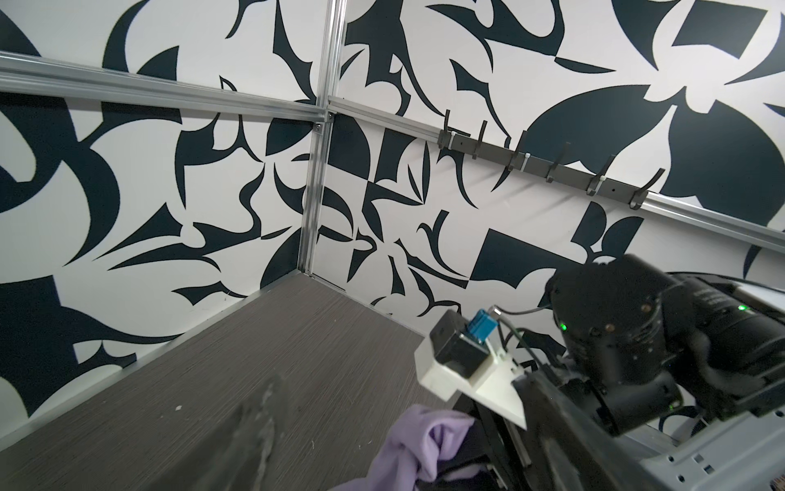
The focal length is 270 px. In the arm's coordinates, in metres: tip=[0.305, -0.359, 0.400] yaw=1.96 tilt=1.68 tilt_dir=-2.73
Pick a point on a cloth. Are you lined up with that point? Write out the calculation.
Cloth: pixel (426, 435)
Where the gripper would land if lowered vertically: below the picture
Error right in the picture: about 0.048 m
Error up in the picture: about 0.072 m
Picture right, in the arm's axes = (cos(yaw), sin(yaw)) = (cos(1.96), sin(1.96)) = (-0.379, 0.925)
Picture up, in the arm's axes = (-sin(yaw), cos(yaw)) = (-0.925, -0.379)
Move = error right * picture right + error up * picture up = 0.048 * (-0.379, 0.925) + 0.072 * (-0.925, -0.379) = (-0.085, 0.017) m
New position = tip + move = (0.305, -0.359) + (-0.085, 0.017) = (0.220, -0.342) m
Length of the move = sqrt((-0.085)^2 + 0.017^2) = 0.087 m
Lined up (within 0.02 m)? 0.087 >= 0.02, so no
